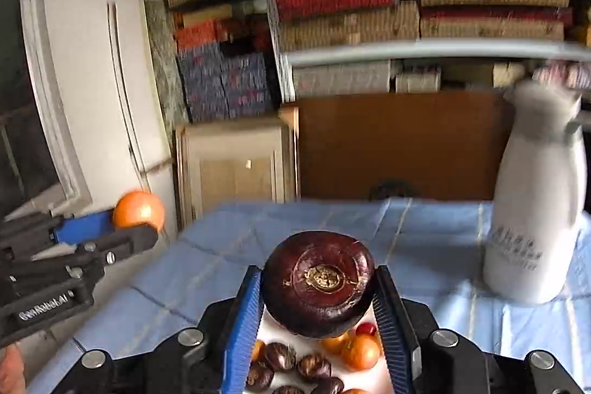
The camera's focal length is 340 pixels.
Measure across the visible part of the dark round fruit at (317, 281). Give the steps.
True size ≈ 3.9 cm
Endpoints: (316, 338), (318, 231)
Size in the image = √((318 - 316)² + (338 - 231)²) = 107 px
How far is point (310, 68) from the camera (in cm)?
128.0
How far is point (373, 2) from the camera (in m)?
0.97
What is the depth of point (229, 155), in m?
1.43
